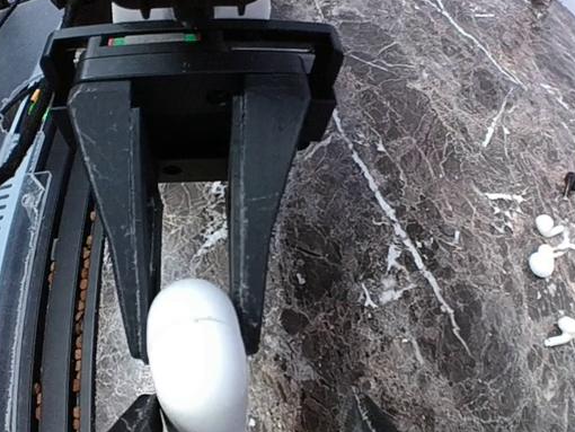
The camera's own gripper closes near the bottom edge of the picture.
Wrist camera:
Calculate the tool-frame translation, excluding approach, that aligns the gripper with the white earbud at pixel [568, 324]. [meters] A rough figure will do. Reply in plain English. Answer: Move 0.23 m to the right and 0.07 m down.
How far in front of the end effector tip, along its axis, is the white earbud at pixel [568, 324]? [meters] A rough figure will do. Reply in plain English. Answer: Around 0.09 m forward.
